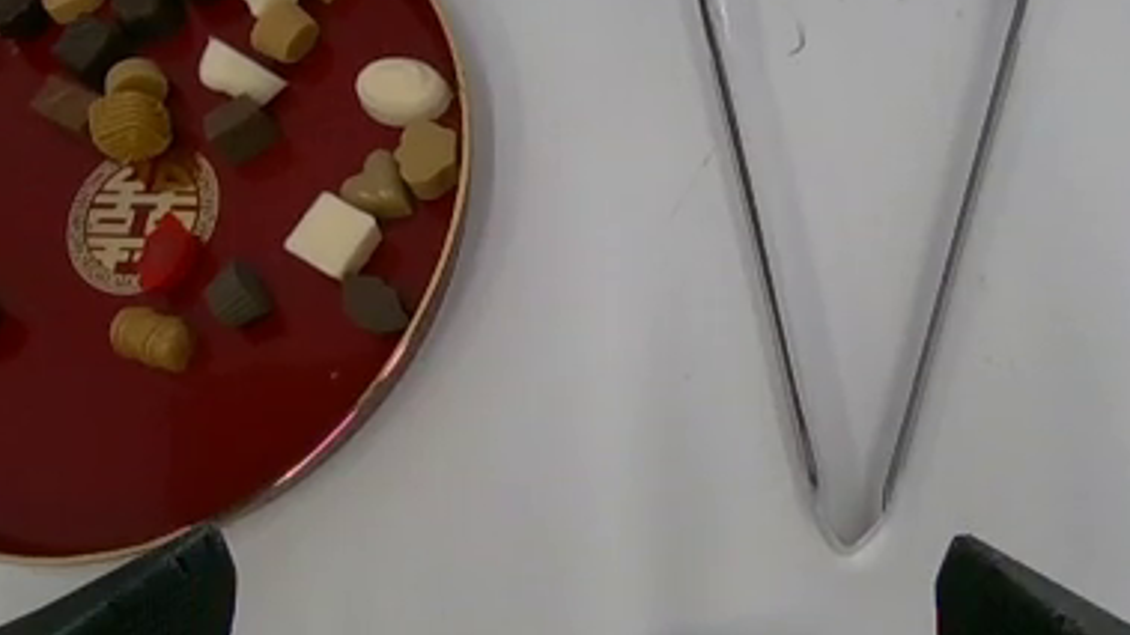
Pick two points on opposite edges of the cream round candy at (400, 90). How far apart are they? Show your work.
Real size ≈ 3.3 cm
Endpoints: (361, 100), (442, 80)
Size in pixels = √((442 − 361)² + (100 − 80)²) = 83 px
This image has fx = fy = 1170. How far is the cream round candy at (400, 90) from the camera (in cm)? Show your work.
Distance from the camera = focal length × real size / size in pixels = 1170 × 3.3 / 83 = 46.5 cm
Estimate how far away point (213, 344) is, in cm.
45.4
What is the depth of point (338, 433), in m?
0.408
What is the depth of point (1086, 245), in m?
0.394
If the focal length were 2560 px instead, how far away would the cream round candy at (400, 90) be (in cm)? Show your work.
Distance from the camera = focal length × real size / size in pixels = 2560 × 3.3 / 83 = 101.8 cm
